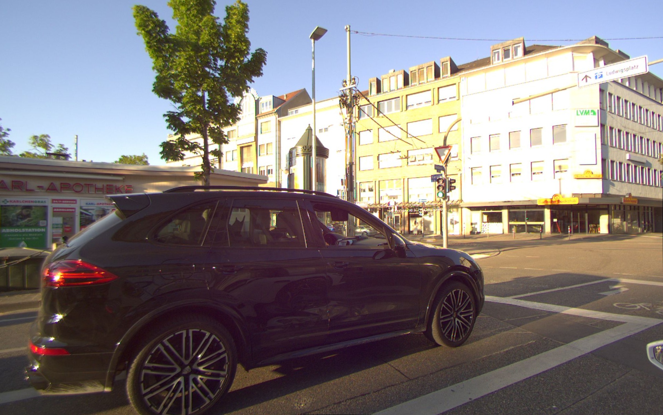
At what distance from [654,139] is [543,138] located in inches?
718

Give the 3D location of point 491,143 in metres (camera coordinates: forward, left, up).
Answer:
(40.18, -18.66, 7.52)

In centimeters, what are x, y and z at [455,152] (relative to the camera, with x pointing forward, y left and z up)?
(3655, -1304, 592)

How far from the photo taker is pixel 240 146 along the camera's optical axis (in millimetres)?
55784

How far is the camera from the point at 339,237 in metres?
4.19

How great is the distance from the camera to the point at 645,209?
37.2 metres

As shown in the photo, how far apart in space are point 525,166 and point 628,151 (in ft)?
38.6

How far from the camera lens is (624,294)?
21.2 ft

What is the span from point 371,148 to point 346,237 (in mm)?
39111

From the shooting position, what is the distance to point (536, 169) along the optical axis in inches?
1272

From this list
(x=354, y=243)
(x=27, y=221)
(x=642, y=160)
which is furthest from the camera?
(x=642, y=160)

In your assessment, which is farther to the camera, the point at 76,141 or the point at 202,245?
the point at 76,141

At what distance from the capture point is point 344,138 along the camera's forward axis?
55.6 ft

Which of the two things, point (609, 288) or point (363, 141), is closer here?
point (609, 288)

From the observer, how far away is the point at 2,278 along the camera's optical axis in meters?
7.22

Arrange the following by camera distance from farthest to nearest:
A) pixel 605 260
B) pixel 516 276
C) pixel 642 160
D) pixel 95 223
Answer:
pixel 642 160 > pixel 605 260 > pixel 516 276 > pixel 95 223

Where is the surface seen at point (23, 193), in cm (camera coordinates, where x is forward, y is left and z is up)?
(1456, 1331, 68)

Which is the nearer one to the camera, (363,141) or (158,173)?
(158,173)

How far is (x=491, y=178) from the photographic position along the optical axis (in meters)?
34.5

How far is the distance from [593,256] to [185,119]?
46.2 feet

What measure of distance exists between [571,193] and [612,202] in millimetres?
5221

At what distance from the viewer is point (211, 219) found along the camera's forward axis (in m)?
2.72

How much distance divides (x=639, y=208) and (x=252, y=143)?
5016 centimetres
